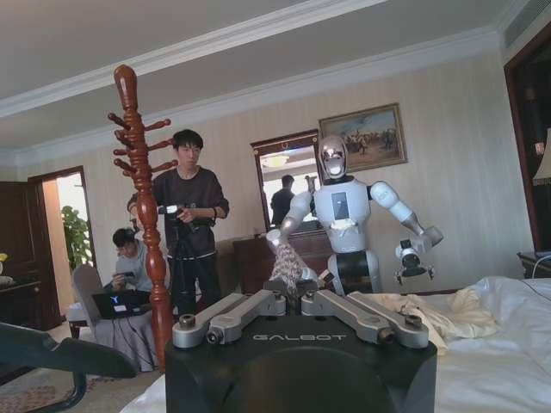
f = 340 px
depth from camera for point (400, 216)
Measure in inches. 68.5 inches
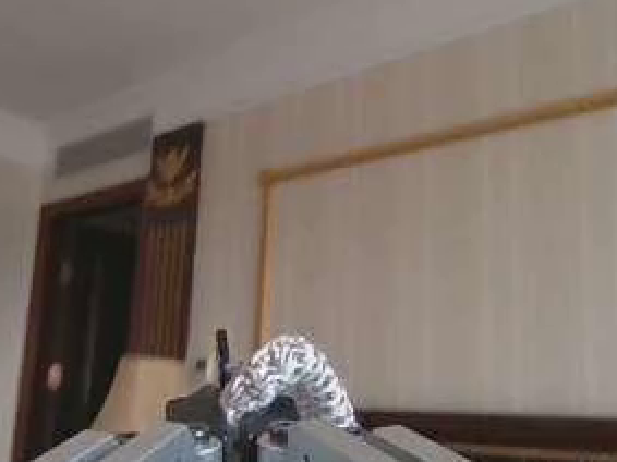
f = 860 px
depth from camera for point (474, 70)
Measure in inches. 100.9 inches
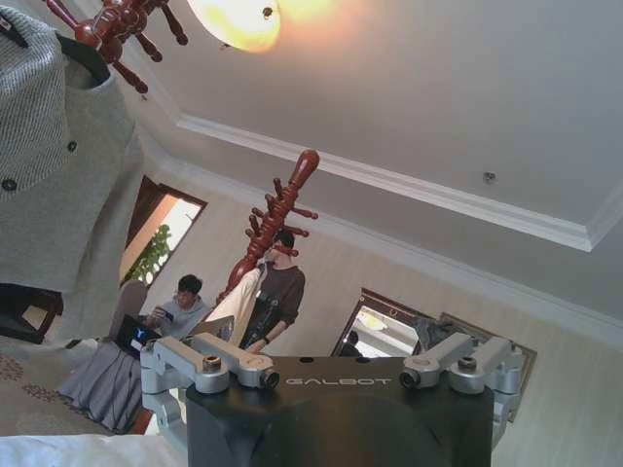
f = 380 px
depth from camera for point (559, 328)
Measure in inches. 126.5 inches
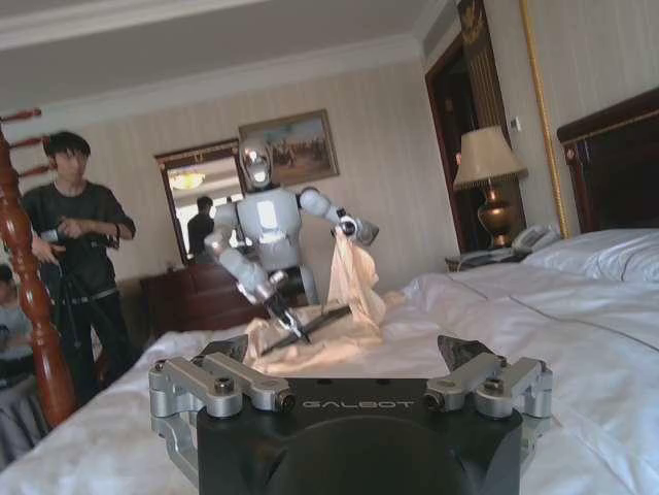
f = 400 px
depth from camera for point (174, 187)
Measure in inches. 139.9 inches
